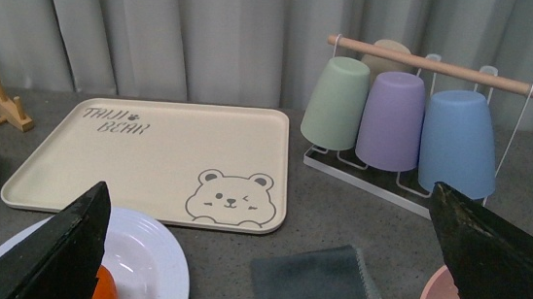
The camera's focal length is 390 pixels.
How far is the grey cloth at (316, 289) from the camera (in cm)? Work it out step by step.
Real size ≈ 12.3 cm
Edge pixels: (253, 289), (375, 289)
Size in pixels = 375 − 253 = 122 px
Distance from the camera = focal length × real size / size in pixels = 390 × 12.3 / 122 = 39.3 cm
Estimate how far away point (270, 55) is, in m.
0.67
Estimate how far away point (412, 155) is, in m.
0.46
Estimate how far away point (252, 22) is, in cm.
63.7
